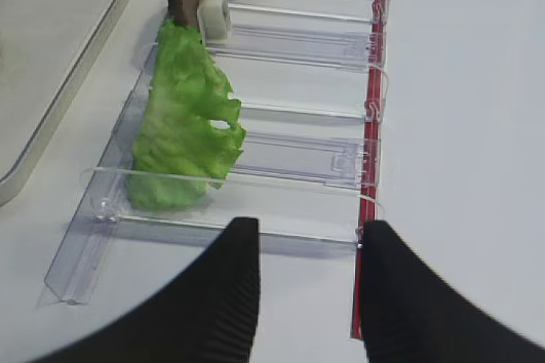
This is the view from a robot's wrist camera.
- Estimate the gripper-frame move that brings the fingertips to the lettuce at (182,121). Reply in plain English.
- The fingertips will meet the lettuce at (182,121) after a gripper-frame move of 8 centimeters to the left, 3 centimeters down and 18 centimeters forward.
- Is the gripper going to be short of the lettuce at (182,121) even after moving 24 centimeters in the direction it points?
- nope
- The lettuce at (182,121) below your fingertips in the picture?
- Nope.
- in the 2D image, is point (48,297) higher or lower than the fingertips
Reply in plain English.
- Point (48,297) is lower in the 2D image.
